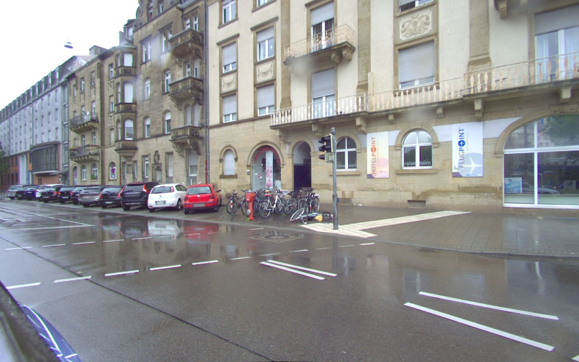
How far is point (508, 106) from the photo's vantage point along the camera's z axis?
11.7 m

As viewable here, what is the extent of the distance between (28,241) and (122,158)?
25.4 metres

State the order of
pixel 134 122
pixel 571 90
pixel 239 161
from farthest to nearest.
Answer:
pixel 134 122 → pixel 239 161 → pixel 571 90

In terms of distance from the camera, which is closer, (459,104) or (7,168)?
(459,104)

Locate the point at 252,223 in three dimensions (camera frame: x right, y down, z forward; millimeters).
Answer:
(-1284, 1663, 11847)

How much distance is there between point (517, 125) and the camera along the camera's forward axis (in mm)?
11542

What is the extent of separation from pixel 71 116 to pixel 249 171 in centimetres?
3491

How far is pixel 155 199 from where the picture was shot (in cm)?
1645

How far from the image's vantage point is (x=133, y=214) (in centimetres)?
1674

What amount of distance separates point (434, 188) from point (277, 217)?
708 cm

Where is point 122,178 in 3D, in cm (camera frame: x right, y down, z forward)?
(-1730, -15, 3200)

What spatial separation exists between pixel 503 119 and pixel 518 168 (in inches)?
76.9

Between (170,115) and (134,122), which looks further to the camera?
(134,122)

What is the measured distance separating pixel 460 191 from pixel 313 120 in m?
7.66

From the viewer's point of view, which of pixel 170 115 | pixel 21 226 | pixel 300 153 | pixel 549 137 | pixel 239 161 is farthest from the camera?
pixel 170 115

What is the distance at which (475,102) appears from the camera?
12.4 meters

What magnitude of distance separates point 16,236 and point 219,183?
13433mm

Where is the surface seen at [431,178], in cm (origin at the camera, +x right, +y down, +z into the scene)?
(654, -5, 1338)

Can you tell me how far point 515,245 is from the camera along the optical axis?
38.6ft

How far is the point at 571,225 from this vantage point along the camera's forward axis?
10.7 metres

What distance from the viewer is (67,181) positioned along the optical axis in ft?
141

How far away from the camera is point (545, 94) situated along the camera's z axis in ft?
36.2

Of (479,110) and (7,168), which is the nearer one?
(479,110)
